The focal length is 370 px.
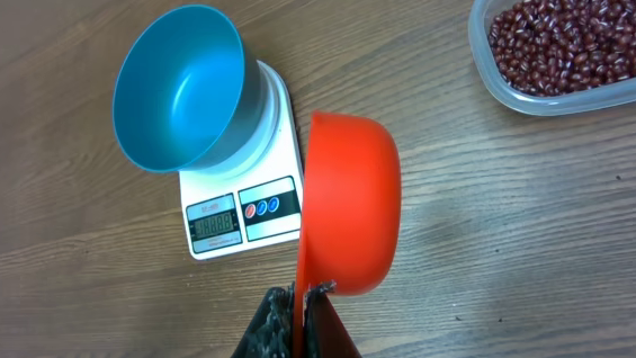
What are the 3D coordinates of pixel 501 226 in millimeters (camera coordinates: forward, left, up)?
(307, -152, -40)

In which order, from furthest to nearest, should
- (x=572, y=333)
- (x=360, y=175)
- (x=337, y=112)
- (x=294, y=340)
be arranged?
(x=337, y=112)
(x=572, y=333)
(x=360, y=175)
(x=294, y=340)

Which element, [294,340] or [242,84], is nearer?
[294,340]

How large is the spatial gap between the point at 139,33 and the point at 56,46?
0.686 feet

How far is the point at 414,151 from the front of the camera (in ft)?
1.133

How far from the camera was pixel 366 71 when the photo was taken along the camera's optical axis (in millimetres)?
379

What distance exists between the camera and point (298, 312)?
78 mm

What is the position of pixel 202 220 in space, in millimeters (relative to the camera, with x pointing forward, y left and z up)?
(407, 130, -46)

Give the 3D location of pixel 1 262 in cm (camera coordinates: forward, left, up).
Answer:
(57.8, 51.9, -13.8)

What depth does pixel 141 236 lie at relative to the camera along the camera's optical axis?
0.465m

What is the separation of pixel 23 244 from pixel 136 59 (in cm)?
40.8

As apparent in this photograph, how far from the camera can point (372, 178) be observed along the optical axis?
0.337ft

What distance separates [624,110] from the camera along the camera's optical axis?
287 mm

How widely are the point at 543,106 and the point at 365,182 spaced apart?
0.669 ft

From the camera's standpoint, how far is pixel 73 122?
0.564 meters

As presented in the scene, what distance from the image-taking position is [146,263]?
0.453 meters

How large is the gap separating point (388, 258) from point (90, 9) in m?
0.709

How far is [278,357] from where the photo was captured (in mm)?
60

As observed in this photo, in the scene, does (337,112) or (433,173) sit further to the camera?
(337,112)

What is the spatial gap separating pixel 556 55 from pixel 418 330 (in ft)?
0.795

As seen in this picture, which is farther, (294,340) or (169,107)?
(169,107)

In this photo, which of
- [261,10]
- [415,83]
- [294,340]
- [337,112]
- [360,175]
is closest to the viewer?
[294,340]

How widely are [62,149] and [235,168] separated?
1.231 ft
